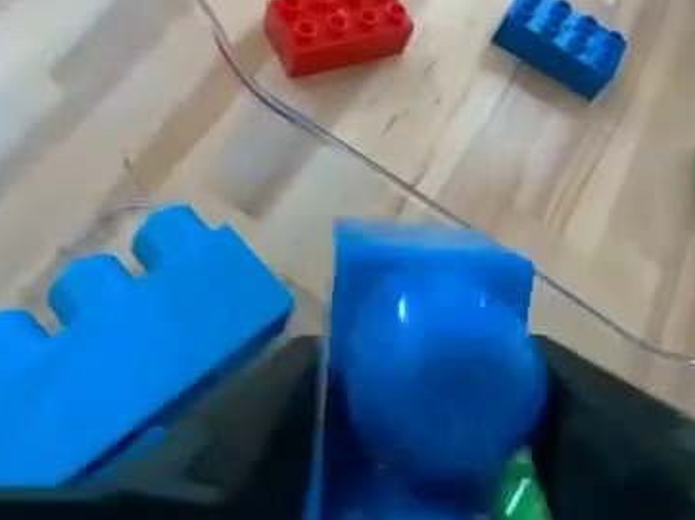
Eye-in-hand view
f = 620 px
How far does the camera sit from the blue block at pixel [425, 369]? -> 0.083 meters
